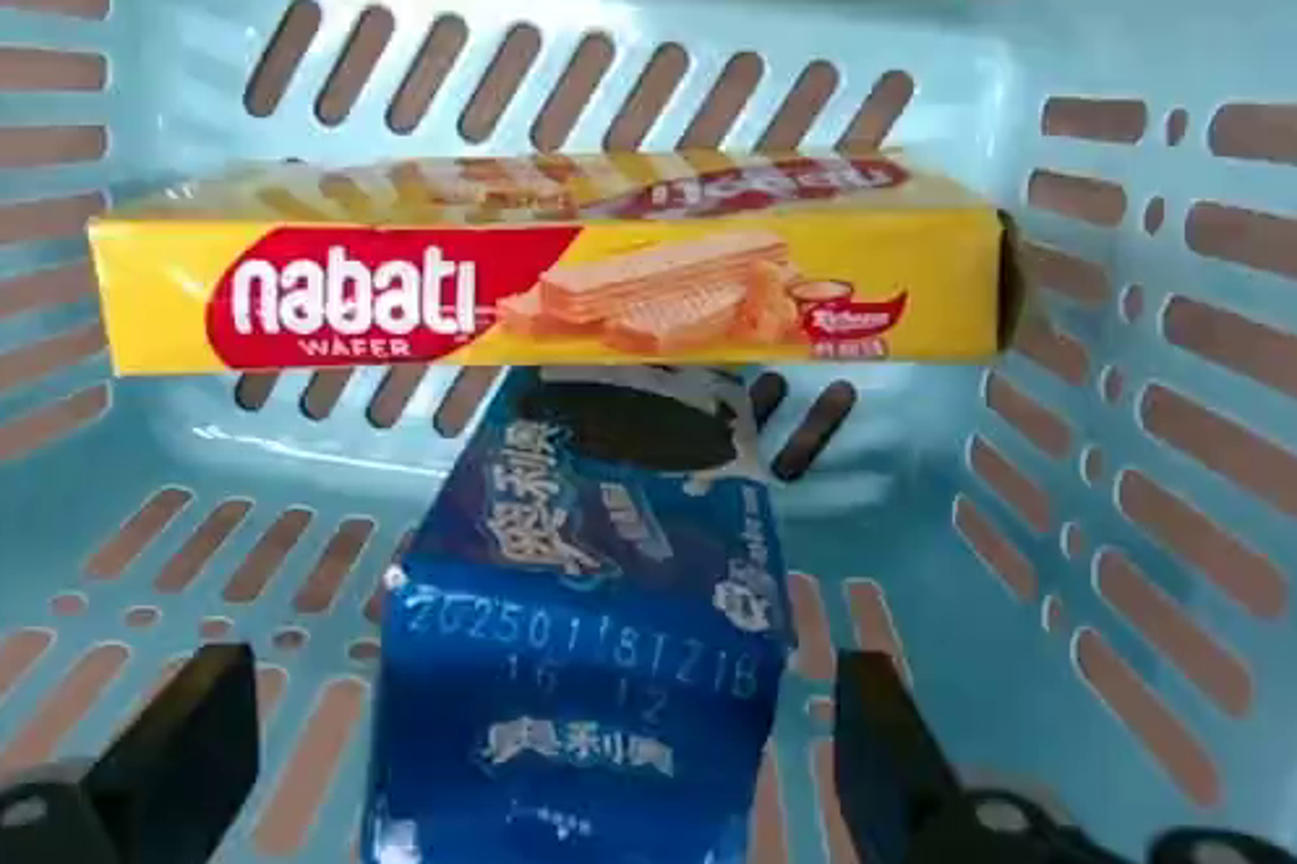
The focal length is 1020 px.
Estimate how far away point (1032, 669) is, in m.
0.24
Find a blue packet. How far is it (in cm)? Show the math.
Location: (580, 706)
Opposite edges: (384, 603), (784, 660)
Span in pixels = sqrt((784 - 384)^2 + (660 - 603)^2) = 404 px
Real span: about 5.9 cm
Distance from the camera = focal length * real span / span in pixels = 1020 * 5.9 / 404 = 14.9 cm
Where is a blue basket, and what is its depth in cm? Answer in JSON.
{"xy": [1175, 348], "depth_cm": 20.4}
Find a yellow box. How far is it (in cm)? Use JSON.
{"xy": [549, 293], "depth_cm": 21.3}
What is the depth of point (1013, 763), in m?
0.23
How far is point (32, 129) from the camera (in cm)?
25.8
